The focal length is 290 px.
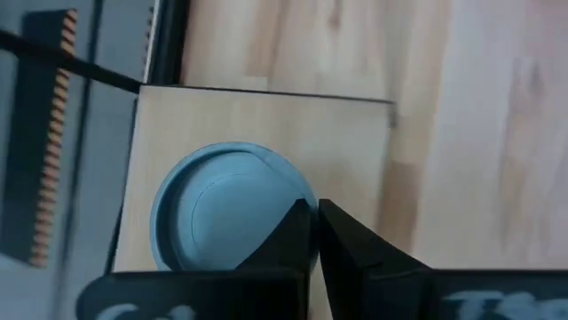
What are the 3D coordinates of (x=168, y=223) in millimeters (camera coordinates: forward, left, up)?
(116, 48, -24)

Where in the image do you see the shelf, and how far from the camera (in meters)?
(356, 133), 0.172 meters

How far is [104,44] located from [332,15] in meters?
0.24

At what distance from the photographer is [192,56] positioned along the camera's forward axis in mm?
278

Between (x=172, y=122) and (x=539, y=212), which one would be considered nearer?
(x=539, y=212)

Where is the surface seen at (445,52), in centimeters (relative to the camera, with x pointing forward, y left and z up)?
(19.8, -11.1, 7.6)

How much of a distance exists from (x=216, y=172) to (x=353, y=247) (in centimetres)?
6.5

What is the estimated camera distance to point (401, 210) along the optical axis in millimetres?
206

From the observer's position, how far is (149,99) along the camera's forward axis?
0.23m

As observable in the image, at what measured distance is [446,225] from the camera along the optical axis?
0.20 meters

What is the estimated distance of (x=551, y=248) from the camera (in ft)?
0.57

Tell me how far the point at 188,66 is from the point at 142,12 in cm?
7.0

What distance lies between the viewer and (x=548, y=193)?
176 mm

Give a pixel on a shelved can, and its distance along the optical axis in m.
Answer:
(225, 209), 0.112 m

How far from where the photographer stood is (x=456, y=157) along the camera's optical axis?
194mm

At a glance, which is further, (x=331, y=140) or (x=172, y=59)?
(x=172, y=59)

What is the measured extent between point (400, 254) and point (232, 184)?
0.221 ft

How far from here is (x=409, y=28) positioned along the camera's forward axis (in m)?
0.21

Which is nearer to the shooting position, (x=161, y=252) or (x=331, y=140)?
(x=161, y=252)
